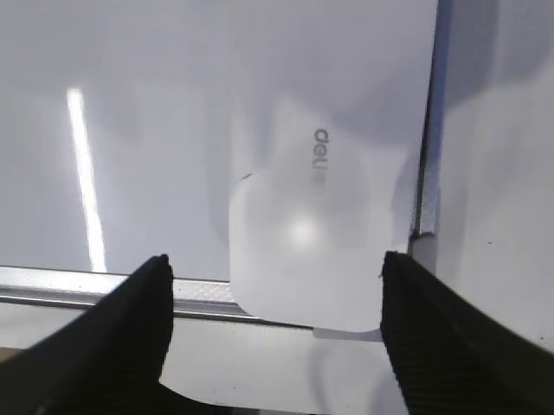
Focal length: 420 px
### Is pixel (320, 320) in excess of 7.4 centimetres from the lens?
yes

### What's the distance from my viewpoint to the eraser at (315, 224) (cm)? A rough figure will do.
15

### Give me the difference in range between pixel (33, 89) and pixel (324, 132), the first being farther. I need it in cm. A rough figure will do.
5

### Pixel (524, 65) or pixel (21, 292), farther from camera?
pixel (21, 292)

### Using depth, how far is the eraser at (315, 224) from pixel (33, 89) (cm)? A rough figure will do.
13

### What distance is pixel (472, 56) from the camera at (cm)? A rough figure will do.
16

